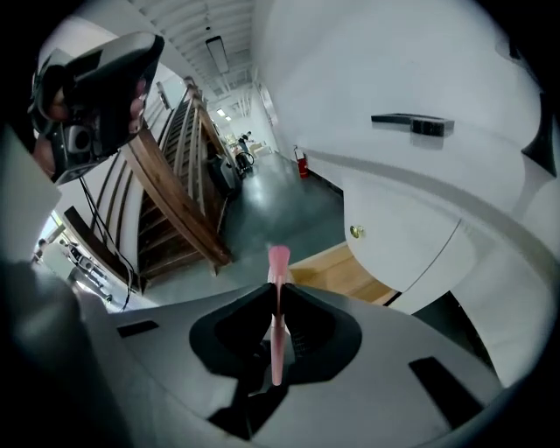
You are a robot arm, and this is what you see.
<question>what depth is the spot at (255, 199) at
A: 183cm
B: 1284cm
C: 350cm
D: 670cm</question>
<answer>A</answer>
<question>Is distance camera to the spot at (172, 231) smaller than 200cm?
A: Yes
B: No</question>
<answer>A</answer>
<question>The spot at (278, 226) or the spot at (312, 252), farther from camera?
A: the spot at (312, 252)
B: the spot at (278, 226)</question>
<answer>B</answer>
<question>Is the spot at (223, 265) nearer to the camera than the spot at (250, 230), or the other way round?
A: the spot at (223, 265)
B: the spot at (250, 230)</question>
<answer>A</answer>
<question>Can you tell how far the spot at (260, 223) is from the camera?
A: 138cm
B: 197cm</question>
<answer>A</answer>
